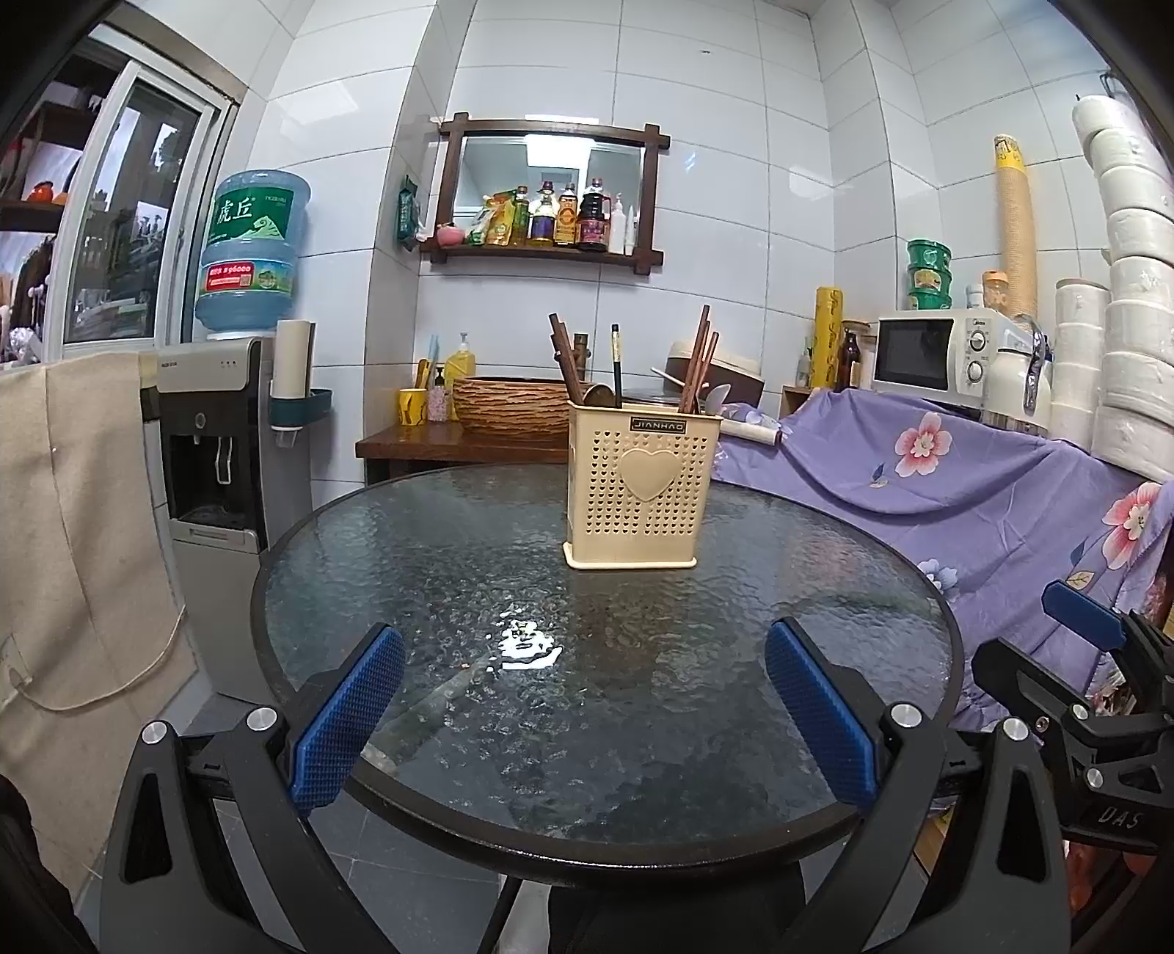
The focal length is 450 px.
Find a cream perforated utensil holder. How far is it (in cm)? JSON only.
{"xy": [640, 494], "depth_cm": 41.9}
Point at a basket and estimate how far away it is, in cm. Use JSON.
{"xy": [507, 408], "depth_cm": 102.0}
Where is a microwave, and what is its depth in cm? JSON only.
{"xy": [947, 357], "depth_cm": 79.0}
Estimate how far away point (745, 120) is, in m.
1.188
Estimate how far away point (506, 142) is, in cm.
118.1
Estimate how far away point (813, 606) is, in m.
0.382
